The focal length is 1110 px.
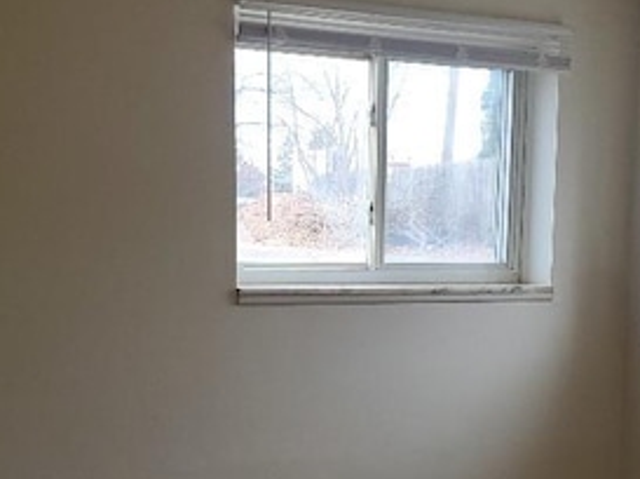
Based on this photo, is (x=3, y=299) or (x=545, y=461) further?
(x=545, y=461)

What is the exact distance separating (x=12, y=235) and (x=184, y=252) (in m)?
0.43

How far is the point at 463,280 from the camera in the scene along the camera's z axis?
3.39m

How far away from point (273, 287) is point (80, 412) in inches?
24.1

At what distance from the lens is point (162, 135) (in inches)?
115

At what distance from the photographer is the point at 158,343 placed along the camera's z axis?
115 inches

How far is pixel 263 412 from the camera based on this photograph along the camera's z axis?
9.99 ft

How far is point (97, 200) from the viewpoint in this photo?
2.86 meters

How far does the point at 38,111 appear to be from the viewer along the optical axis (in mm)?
2802

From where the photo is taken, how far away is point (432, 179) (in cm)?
337

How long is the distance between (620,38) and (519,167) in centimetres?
50

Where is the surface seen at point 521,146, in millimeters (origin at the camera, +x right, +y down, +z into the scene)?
(633, -287, 3503)

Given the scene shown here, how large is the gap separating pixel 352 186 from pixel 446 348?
0.55m

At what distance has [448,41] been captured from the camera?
3.24 meters

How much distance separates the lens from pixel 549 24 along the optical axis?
11.0ft

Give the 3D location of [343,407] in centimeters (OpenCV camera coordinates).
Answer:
(7, 48, 314)

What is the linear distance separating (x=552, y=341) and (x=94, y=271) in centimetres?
143

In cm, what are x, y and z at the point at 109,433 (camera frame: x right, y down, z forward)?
(-55, 50, 288)

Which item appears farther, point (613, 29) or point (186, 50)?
point (613, 29)

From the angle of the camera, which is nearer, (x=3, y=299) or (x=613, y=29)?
(x=3, y=299)

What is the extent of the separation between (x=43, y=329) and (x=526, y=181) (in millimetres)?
1563
